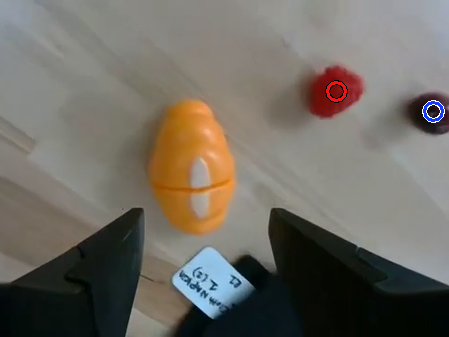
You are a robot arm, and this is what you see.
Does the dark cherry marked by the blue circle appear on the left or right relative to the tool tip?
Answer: right
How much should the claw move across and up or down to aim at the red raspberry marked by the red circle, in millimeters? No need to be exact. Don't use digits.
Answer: right sixty-seven millimetres / up forty-one millimetres
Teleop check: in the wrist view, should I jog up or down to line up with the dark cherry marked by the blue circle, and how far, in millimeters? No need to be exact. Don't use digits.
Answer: up thirty millimetres
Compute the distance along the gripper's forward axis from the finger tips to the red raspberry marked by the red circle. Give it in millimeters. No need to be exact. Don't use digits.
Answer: sixty-three millimetres
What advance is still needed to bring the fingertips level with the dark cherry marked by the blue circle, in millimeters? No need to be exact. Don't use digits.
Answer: sixty-nine millimetres
